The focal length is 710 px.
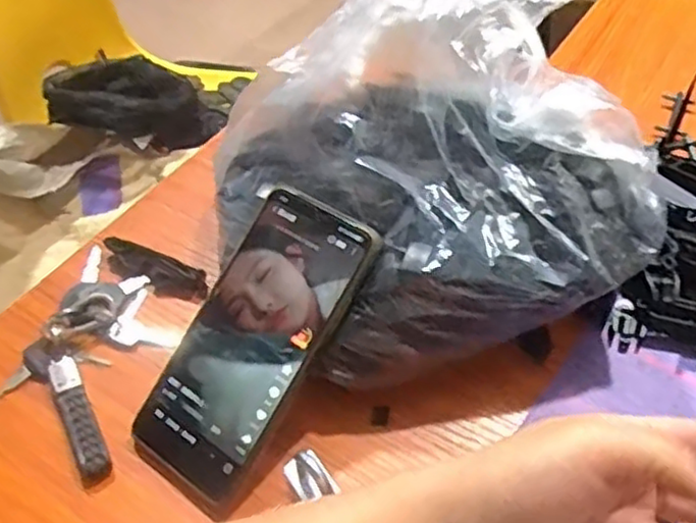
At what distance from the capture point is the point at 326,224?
15.58 inches

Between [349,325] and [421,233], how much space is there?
0.209 feet

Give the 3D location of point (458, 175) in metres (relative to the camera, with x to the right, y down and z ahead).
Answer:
(0.063, -0.049, 0.404)

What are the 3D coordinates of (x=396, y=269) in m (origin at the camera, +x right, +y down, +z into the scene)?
(0.026, 0.004, 0.382)

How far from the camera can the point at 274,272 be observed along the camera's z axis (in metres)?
0.403

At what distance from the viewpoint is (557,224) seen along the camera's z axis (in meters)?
0.396

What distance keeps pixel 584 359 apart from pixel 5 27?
0.933 meters

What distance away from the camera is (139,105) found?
0.941m

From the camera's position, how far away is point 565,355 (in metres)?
0.437

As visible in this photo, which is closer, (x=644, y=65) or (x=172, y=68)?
(x=644, y=65)

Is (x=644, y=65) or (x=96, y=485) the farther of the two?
(x=644, y=65)

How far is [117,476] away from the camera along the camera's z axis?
39.5cm

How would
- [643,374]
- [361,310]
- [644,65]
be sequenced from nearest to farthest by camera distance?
[361,310], [643,374], [644,65]

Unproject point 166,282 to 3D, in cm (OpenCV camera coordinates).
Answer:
(-12.3, 1.4, 48.2)

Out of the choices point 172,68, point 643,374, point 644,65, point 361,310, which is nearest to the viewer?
point 361,310

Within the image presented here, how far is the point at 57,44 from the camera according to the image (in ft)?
3.742

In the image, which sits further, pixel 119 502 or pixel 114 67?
pixel 114 67

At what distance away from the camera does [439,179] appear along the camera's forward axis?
0.407m

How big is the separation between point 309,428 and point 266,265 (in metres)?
0.094

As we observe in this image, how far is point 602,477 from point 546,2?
24.9 centimetres

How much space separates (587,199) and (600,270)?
0.043 m

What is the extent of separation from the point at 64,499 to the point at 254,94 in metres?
0.260

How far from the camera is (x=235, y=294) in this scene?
408 millimetres
